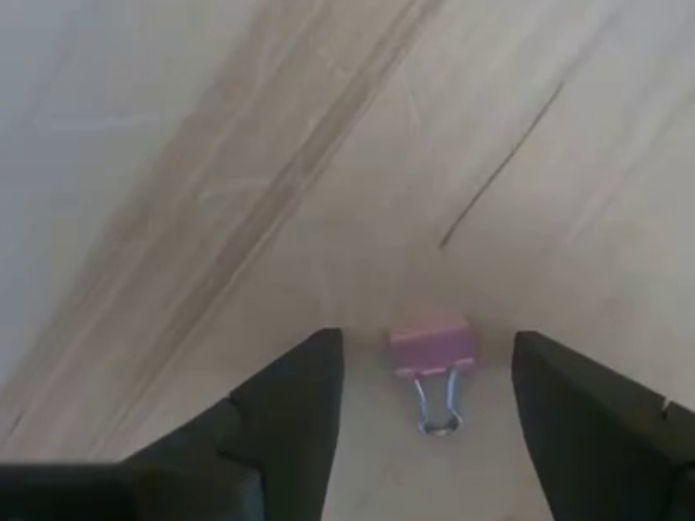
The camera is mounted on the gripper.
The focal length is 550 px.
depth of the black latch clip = not in view
